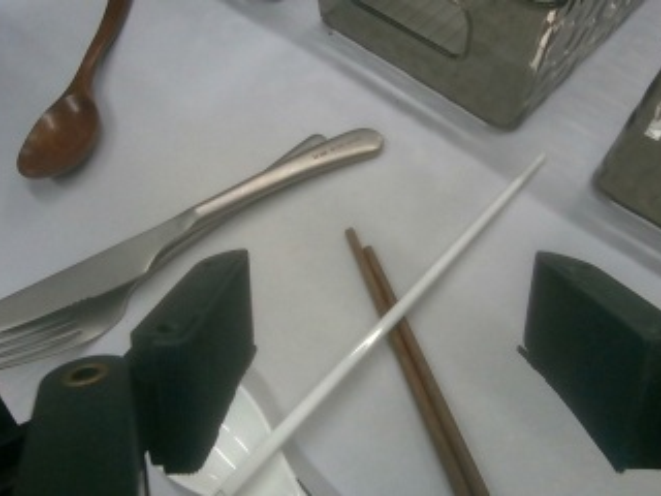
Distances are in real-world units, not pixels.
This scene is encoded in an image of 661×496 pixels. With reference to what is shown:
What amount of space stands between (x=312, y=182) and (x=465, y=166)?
0.08 meters

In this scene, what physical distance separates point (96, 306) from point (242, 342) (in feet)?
0.49

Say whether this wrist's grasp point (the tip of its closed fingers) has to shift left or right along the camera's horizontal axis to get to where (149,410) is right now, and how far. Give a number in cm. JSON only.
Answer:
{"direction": "left", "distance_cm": 4.2}

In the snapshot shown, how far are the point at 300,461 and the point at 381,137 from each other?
0.16 meters

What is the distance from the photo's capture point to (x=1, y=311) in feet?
0.67

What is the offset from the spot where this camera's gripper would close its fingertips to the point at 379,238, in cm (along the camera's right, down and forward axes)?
(1.1, -1.3, 10.9)

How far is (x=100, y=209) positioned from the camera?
0.25 meters

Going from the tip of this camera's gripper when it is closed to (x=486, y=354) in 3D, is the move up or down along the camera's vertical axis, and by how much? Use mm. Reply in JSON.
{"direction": "down", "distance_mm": 37}

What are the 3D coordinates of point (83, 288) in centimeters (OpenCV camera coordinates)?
(-11.4, 1.9, 21.1)

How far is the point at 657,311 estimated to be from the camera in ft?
0.23

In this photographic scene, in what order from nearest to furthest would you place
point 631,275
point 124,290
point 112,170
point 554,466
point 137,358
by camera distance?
point 137,358 < point 554,466 < point 631,275 < point 124,290 < point 112,170

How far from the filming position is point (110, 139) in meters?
0.27

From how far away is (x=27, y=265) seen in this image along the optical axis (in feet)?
0.79

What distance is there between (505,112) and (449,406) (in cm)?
14.7

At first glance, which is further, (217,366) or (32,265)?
(32,265)

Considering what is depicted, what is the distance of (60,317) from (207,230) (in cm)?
7.7

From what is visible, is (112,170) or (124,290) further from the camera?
(112,170)

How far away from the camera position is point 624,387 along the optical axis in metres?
0.07

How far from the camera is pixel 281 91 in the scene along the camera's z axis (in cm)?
27.2

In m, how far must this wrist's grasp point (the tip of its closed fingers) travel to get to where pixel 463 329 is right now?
0.10

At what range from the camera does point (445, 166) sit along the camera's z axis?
23.4cm

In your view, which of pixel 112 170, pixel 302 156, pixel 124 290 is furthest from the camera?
pixel 112 170

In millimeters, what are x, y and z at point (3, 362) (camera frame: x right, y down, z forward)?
(-143, 50, 200)

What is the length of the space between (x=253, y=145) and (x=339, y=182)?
57 millimetres

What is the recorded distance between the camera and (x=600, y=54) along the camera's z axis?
0.25 metres

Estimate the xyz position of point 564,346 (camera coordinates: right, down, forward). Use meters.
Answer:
(0.045, 0.019, 0.084)

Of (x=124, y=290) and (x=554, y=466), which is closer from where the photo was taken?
(x=554, y=466)
